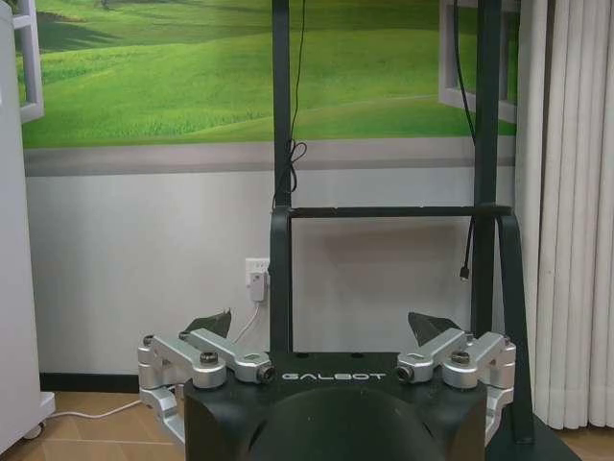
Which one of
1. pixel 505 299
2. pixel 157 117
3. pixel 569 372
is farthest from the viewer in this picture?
pixel 157 117

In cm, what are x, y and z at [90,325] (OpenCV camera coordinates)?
(-67.4, 29.3, 119.2)

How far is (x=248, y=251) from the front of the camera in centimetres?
113.1

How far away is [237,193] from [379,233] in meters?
0.434

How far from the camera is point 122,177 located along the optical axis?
1136 mm

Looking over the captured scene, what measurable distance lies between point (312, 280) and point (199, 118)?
1.917 feet

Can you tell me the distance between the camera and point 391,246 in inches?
43.20

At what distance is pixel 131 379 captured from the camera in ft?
3.876

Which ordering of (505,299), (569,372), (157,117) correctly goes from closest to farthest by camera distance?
(505,299)
(569,372)
(157,117)

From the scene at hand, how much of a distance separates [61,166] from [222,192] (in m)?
0.507

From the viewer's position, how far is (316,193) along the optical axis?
110.3cm

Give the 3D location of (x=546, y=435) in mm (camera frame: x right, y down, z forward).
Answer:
(537, 444, 818)

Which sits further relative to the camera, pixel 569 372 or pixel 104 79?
pixel 104 79

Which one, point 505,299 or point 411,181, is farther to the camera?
point 411,181

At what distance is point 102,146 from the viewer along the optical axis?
113.1 cm

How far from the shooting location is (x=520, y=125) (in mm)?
964

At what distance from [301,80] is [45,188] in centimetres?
85.2

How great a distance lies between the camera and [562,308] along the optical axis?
92.5 cm

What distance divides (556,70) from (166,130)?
104.2 cm

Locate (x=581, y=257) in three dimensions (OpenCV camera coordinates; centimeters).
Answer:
(69.0, 6.0, 91.7)

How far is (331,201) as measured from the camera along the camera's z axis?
1.102 metres

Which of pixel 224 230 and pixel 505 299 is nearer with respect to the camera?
pixel 505 299

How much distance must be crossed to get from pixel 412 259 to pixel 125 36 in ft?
3.498
